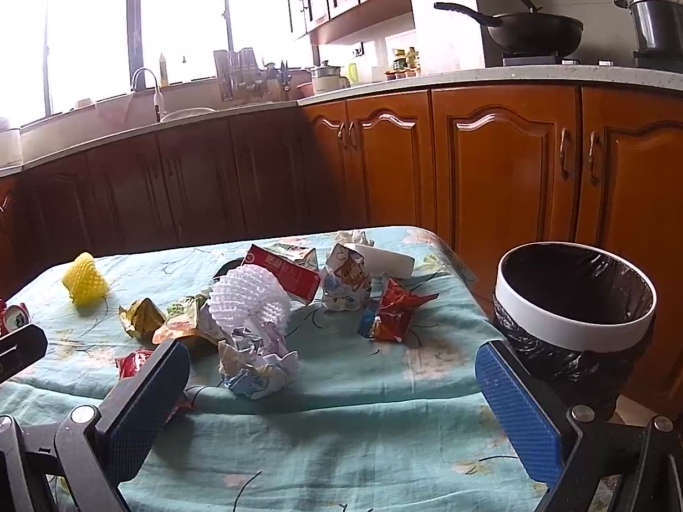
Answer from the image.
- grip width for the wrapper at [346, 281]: 49 mm.
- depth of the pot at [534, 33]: 703 mm.
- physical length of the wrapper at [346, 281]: 69 mm.
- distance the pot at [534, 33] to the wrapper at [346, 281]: 910 mm.
